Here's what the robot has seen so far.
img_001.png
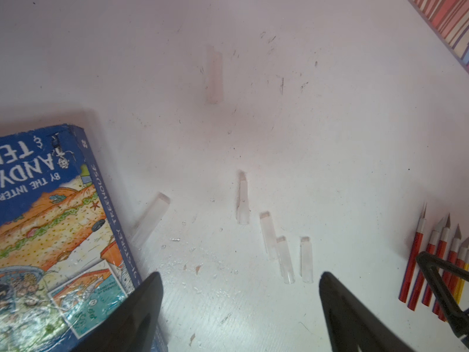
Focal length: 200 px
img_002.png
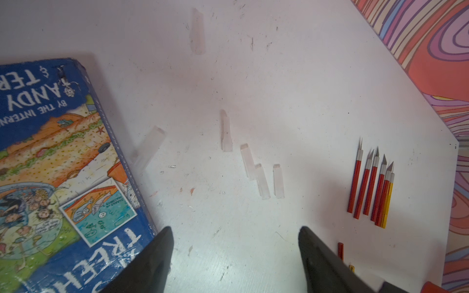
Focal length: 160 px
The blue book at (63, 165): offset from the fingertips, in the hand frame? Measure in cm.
left by 13.1 cm; up by 1.9 cm; forward by 4.2 cm

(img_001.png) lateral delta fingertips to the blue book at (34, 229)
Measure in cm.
left by 13.5 cm

